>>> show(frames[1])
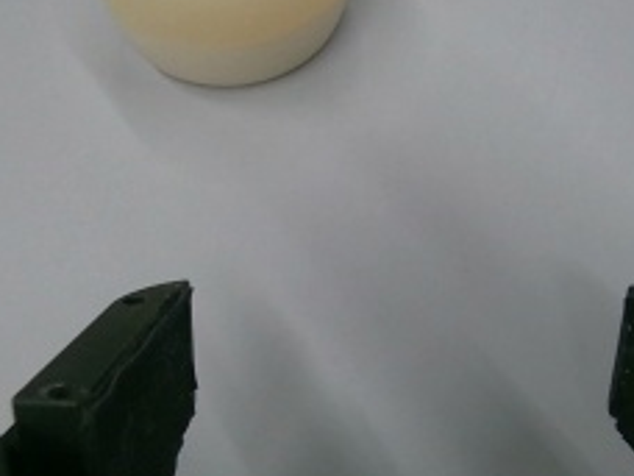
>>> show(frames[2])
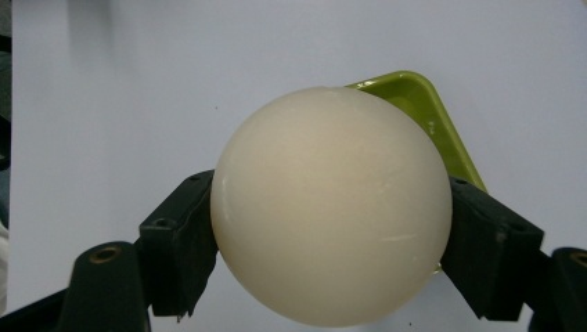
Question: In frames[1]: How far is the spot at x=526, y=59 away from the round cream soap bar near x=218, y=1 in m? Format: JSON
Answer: {"estimate_m": 0.080}

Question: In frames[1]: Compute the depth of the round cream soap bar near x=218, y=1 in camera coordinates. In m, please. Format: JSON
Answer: {"estimate_m": 0.143}

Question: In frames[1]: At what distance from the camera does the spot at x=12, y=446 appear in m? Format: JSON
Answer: {"estimate_m": 0.063}

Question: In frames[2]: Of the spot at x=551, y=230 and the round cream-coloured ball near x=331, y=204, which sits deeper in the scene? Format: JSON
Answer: {"estimate": "spot at x=551, y=230"}

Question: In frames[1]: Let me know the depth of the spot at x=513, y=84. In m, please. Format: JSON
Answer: {"estimate_m": 0.157}

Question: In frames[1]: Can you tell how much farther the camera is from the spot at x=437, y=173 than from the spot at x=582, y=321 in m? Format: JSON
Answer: {"estimate_m": 0.021}

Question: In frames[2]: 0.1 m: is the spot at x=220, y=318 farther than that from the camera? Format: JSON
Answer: {"estimate": true}

